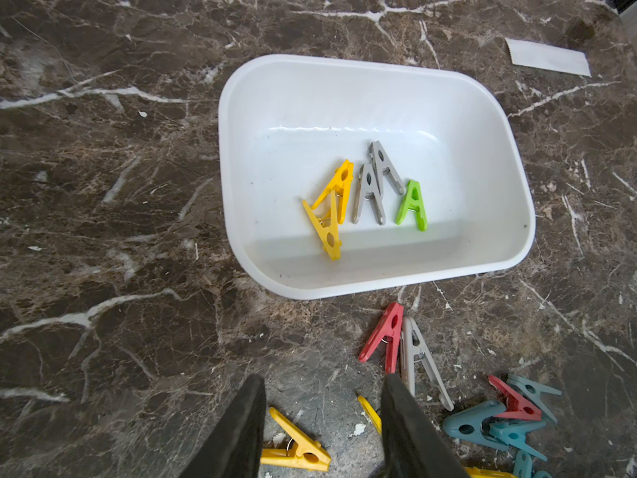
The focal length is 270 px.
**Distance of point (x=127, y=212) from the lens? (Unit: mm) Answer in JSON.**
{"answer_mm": 206}

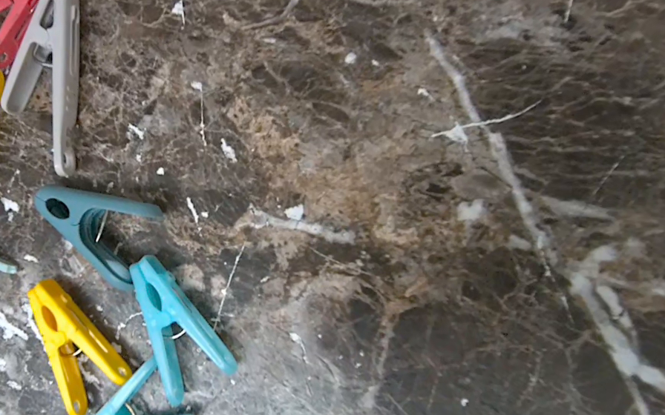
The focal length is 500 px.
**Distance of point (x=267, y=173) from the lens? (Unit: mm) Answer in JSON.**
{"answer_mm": 200}

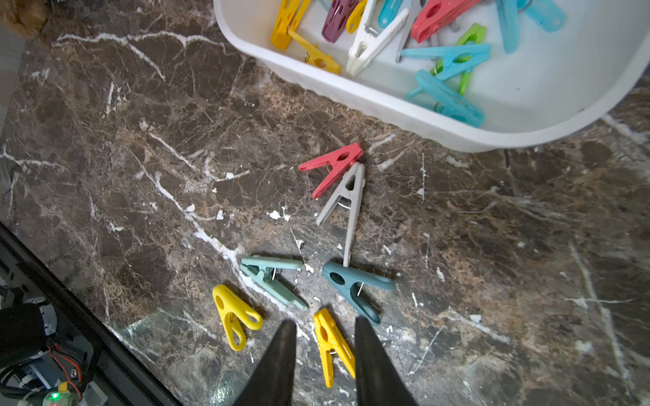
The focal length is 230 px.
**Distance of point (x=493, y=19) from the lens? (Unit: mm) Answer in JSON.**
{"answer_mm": 165}

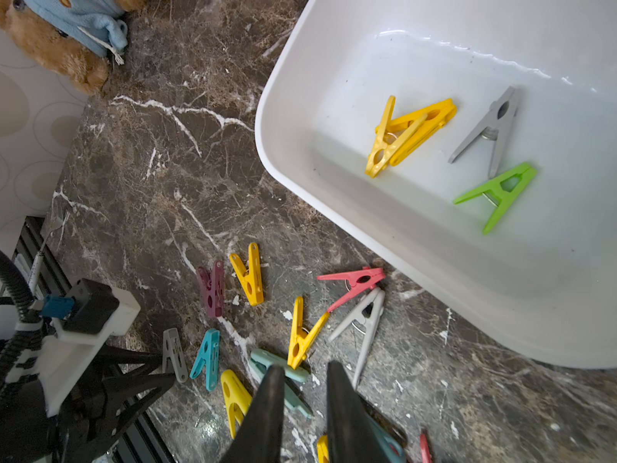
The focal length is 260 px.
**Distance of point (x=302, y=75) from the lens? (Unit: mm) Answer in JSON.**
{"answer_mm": 205}

